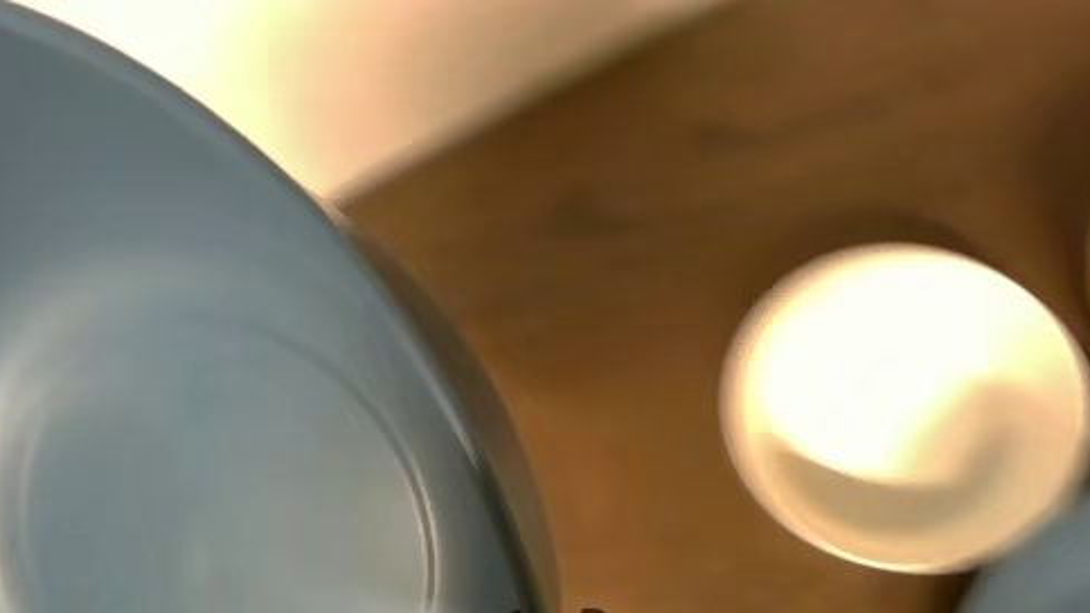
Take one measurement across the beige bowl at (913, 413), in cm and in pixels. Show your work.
Physical size ≈ 12.9 cm
Edges: (785, 529), (1023, 292)
Size in the image = sqrt((1023 - 785)^2 + (529 - 292)^2) = 336 px
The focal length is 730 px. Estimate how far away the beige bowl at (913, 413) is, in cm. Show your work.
Depth = focal length * physical size / size in the image = 730 * 12.9 / 336 = 28.0 cm
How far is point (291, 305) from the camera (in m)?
0.134
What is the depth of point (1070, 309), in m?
0.300
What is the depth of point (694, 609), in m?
0.320
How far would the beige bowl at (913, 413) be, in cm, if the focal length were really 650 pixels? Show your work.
Depth = focal length * physical size / size in the image = 650 * 12.9 / 336 = 25.0 cm
